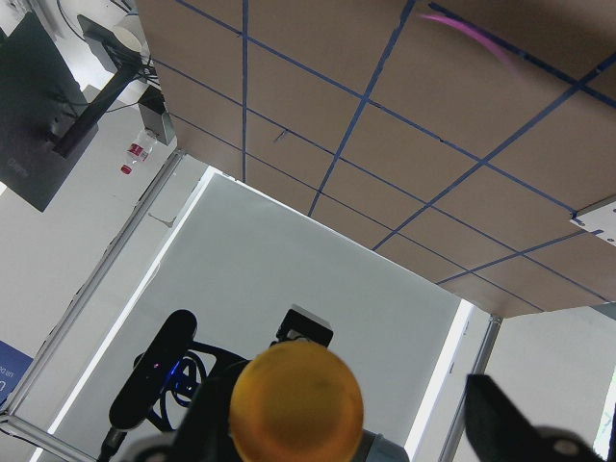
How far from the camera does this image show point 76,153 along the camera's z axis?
1.302m

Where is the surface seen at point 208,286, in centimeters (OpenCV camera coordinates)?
(-57.4, 31.8, 242.9)

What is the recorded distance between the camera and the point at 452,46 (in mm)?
604

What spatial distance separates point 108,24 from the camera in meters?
1.107

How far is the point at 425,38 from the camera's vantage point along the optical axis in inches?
24.05

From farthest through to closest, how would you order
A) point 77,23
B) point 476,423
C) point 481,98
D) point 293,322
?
point 77,23 → point 481,98 → point 293,322 → point 476,423

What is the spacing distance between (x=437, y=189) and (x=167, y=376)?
0.756 meters

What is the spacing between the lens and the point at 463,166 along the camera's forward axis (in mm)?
832

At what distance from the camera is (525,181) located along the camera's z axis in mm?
791

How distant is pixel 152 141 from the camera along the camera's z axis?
4.786 feet

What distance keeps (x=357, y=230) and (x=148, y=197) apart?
65.4 centimetres

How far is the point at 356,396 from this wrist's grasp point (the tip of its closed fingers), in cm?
0.5

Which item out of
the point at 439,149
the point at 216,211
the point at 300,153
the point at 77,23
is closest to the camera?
the point at 439,149

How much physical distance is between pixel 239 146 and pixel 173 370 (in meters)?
0.967

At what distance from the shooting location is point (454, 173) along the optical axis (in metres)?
0.869

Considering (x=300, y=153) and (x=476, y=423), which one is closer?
(x=476, y=423)

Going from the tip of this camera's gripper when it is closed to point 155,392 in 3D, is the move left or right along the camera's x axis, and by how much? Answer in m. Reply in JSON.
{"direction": "left", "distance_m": 0.127}

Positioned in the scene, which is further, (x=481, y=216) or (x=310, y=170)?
(x=310, y=170)

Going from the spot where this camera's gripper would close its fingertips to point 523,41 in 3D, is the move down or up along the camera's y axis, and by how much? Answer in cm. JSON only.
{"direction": "up", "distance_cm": 29.0}

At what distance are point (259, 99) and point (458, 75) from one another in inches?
17.80

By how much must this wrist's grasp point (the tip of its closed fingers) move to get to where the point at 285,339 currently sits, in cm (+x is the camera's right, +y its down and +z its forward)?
(-2.8, 0.6, 10.7)

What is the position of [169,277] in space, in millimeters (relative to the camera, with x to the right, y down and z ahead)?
(-781, 270, 2421)

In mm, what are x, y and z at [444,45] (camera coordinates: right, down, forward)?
(179, -250, 608)

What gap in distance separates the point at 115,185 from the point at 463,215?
6.904ft

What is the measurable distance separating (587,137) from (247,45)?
1.888ft

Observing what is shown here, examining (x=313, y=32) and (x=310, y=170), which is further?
(x=310, y=170)

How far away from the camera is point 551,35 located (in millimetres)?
523
